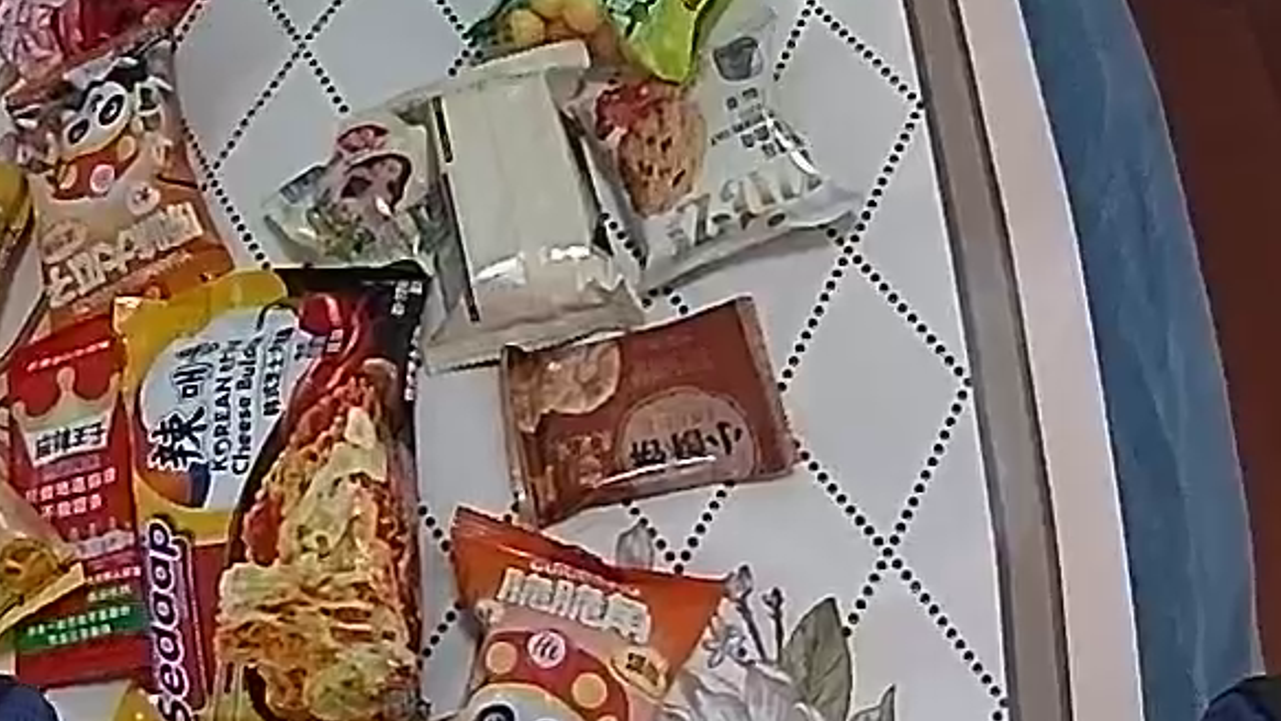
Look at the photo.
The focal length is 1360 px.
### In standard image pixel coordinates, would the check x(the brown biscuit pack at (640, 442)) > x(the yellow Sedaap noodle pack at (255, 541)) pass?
yes

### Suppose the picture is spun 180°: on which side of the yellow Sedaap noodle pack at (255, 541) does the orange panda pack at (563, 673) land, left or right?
left

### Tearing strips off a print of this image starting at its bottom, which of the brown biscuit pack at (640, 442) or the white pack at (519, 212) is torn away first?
the brown biscuit pack

